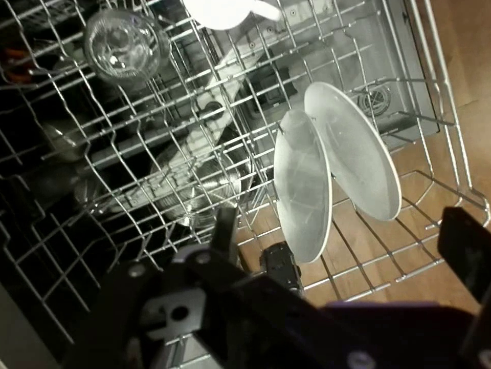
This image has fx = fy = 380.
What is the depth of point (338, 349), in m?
0.07
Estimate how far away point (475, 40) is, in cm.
110.4
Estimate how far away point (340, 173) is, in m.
0.54
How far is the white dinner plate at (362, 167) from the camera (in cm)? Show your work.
Real size ≈ 18.8 cm
Edge pixels: (320, 82), (389, 220)
Size in the image = √((389 - 320)² + (220 - 82)²) = 154 px
Depth = focal length × real size / size in the image = 380 × 18.8 / 154 = 46.4 cm
